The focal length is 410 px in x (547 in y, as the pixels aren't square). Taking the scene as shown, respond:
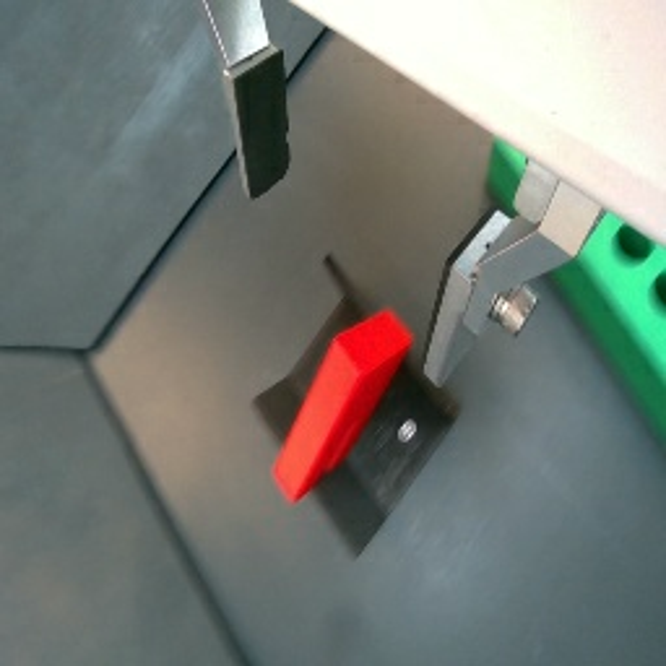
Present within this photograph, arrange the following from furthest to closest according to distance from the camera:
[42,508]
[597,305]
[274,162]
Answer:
[42,508], [597,305], [274,162]

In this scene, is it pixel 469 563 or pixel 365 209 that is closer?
pixel 469 563

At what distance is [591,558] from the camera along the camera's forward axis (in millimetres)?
279

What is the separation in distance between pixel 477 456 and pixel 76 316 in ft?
1.262

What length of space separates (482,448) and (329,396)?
14.1cm

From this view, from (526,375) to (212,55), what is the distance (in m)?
0.350

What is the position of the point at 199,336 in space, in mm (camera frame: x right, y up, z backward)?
(-121, -3, -388)

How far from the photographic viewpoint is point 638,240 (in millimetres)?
272

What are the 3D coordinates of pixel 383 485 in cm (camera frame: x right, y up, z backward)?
(4.6, -8.9, -31.6)

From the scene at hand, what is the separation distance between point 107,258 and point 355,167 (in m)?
0.250

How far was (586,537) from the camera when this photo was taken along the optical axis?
0.282 meters

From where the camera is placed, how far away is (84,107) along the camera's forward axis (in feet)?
1.196

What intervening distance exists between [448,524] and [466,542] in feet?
0.051

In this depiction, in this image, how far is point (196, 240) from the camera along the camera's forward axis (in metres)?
0.407

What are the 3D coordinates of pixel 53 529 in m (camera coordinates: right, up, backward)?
(-0.221, -0.120, -0.326)

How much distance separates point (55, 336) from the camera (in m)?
0.400

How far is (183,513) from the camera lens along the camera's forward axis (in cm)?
36.2

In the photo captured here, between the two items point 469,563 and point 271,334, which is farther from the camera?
point 271,334

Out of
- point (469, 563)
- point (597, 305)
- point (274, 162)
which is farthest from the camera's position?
point (469, 563)

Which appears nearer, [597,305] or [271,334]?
[597,305]

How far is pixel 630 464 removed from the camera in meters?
0.282

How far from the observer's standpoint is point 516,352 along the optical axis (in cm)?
31.4

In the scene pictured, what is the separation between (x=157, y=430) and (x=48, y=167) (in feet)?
0.677
